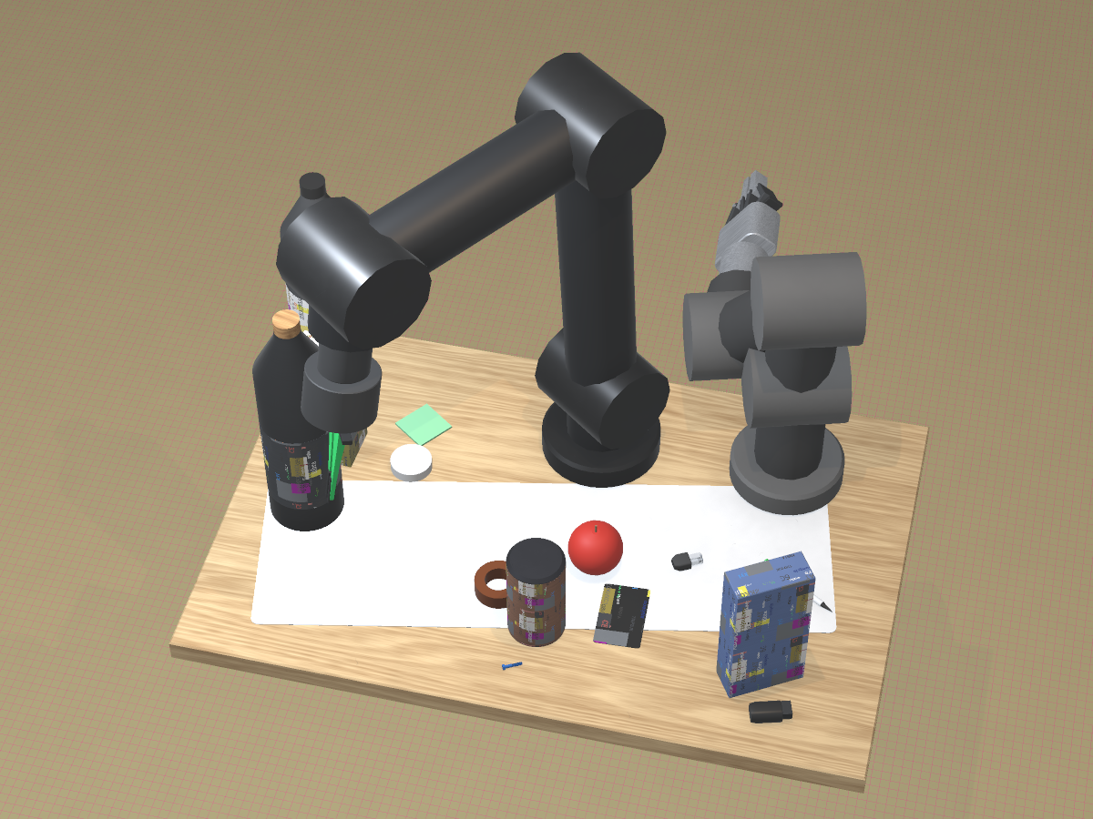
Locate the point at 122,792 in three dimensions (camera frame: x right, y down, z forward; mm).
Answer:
(-615, 556, 3530)

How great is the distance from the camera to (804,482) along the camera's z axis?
112.87 inches

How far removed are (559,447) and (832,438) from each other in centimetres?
32.8

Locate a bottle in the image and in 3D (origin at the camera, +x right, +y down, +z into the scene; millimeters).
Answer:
(291, 432), at (-287, 26, 2736)

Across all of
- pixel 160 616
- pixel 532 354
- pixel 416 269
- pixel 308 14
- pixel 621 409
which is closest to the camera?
pixel 416 269

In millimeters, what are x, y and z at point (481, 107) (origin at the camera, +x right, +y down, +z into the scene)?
(-122, -566, 4558)

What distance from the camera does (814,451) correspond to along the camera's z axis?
112.21 inches

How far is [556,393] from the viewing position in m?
2.86

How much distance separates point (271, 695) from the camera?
3.65 metres

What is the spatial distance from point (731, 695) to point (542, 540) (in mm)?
271

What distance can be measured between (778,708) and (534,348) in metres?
1.55

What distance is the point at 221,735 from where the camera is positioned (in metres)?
3.60

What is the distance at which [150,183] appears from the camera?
14.498 feet

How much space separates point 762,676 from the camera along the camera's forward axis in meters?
2.69

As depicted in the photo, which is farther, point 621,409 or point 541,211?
point 541,211

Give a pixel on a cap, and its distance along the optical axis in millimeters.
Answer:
(411, 462), 2919 millimeters

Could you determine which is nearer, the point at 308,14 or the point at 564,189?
the point at 564,189

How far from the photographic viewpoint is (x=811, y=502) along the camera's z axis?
9.395ft

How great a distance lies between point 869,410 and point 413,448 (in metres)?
1.30
